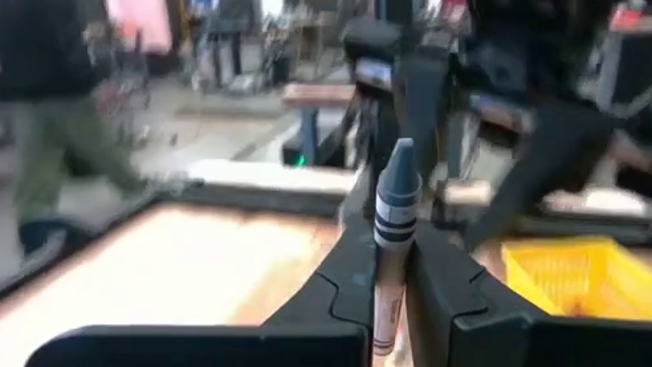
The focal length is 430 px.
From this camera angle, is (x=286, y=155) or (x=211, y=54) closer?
(x=286, y=155)

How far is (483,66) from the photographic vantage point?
20.6 centimetres

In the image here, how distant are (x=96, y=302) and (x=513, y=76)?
1.523ft

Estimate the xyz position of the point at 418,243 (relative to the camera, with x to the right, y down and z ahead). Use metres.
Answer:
(0.019, 0.012, 0.088)

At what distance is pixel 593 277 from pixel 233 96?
5.687 metres

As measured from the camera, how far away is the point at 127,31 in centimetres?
506.0

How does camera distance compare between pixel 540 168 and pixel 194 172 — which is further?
pixel 194 172

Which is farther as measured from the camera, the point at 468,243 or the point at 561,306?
the point at 561,306

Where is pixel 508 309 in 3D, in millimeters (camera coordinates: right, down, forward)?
(27, 18, 62)

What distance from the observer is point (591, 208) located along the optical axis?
2.007ft

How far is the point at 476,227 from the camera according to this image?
18.2cm

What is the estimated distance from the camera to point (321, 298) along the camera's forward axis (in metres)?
0.066

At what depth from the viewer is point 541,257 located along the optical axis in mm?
419

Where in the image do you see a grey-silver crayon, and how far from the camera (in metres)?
(394, 209), 0.080 metres

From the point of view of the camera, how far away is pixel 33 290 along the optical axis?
1.620 feet

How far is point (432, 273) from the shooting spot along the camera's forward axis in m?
0.074

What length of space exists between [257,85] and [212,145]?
6.737 feet

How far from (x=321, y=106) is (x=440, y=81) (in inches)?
58.61
